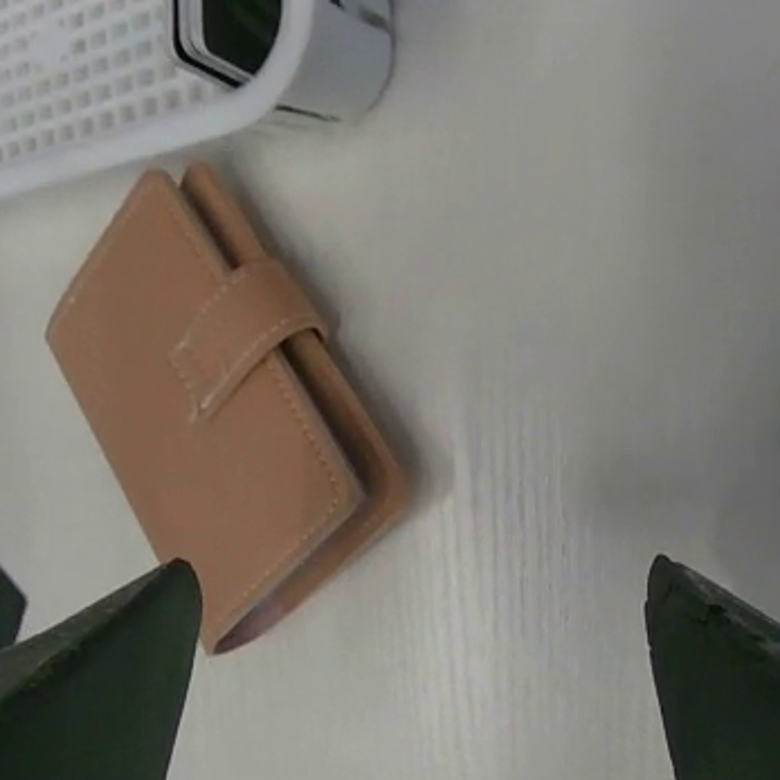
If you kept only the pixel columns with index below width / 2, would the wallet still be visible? yes
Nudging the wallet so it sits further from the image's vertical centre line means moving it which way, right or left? left
